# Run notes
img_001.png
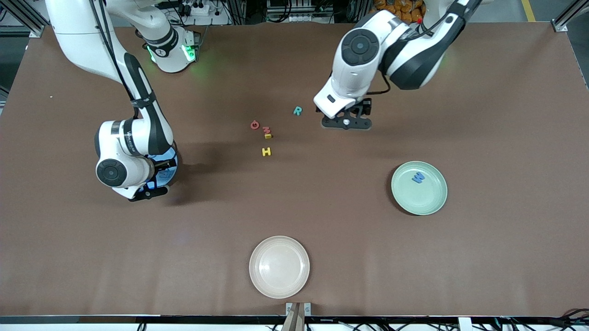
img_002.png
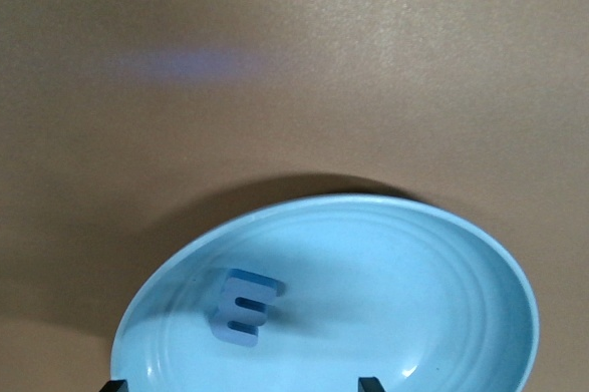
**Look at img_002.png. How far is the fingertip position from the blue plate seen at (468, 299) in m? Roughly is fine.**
0.11 m.

